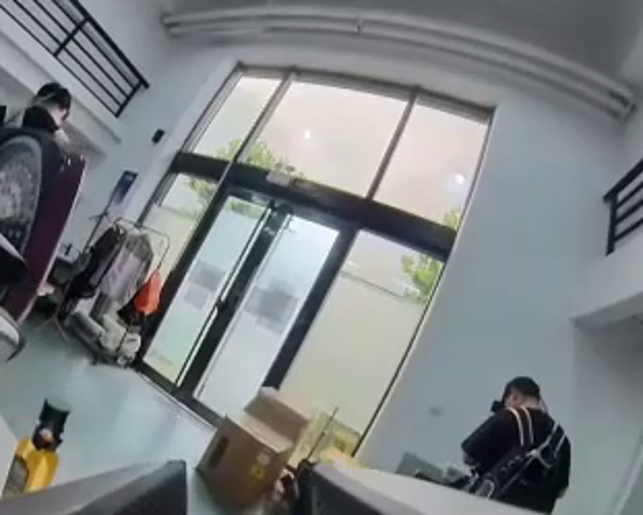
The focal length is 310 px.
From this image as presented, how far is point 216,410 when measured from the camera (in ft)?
8.922

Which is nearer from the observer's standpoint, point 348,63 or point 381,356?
point 381,356

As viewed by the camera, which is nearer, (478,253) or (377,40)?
(478,253)

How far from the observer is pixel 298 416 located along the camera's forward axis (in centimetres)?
220.4

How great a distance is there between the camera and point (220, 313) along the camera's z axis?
10.062 feet

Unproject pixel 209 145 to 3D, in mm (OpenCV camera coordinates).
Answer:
(-1424, -1536, 3965)

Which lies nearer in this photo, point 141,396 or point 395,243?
point 141,396

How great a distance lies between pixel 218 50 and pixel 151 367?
4636 mm

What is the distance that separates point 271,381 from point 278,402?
50.0 centimetres

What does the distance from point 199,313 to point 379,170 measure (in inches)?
96.19

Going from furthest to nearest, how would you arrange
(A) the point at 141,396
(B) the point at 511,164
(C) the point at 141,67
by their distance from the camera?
(C) the point at 141,67 > (B) the point at 511,164 > (A) the point at 141,396

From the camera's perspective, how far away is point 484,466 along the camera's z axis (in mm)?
1222

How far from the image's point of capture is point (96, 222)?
338.9 centimetres

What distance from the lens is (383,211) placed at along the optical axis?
3.223 m

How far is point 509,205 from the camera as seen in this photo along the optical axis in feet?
9.249

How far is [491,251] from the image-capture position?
2699 mm

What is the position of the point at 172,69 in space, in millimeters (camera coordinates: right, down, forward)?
(-2182, -3102, 4355)

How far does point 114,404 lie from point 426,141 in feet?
13.313

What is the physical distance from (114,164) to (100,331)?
2.432m

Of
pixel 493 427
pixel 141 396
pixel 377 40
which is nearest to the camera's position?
pixel 493 427

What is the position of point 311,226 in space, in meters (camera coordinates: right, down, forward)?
(-0.103, -0.327, 3.325)

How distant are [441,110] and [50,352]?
16.234 ft

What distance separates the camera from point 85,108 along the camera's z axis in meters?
3.359
